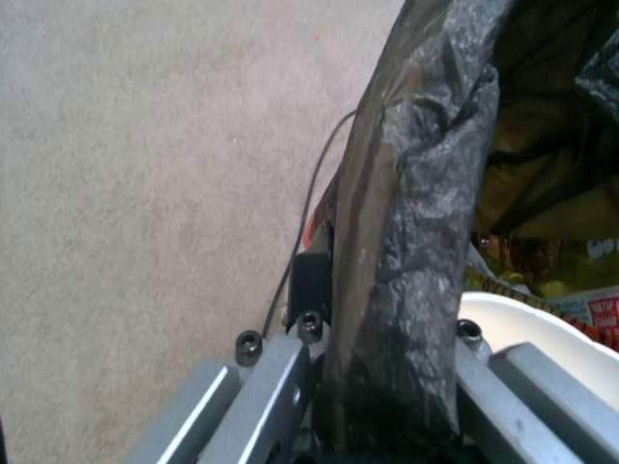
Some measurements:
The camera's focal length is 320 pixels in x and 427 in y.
**Is the spot at 84,208 more in the foreground than the spot at 187,98? Write 1 for yes and 0 for no.**
1

**Between the spot at 215,323 and the spot at 115,191, what's closest to the camera?**
The spot at 215,323

**Find the distance between the spot at 155,323 and the camera.**
17.4 inches

**At what distance from the camera does the spot at 322,98 appear?**
28.3 inches

**Range to the spot at 169,30?**
29.2 inches

